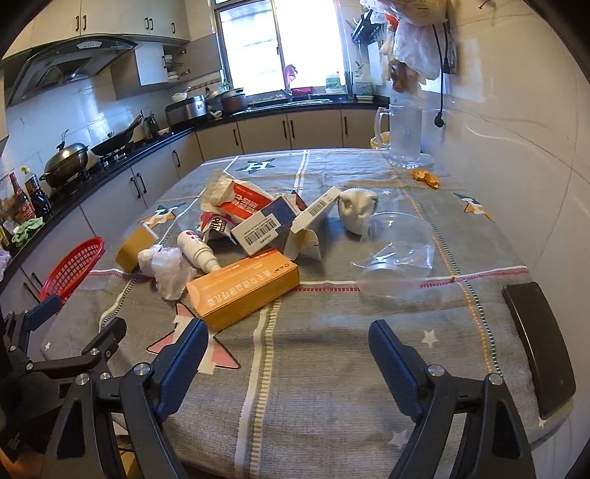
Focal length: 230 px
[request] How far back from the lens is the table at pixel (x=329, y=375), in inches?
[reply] 6.1 in
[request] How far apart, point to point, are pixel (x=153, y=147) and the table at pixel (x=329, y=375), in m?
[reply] 1.482 m
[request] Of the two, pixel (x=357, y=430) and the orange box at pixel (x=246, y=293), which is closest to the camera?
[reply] pixel (x=357, y=430)
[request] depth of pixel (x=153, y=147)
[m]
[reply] 1.144 m
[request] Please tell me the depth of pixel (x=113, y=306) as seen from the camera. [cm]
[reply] 22.6 cm
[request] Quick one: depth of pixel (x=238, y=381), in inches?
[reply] 6.1 in
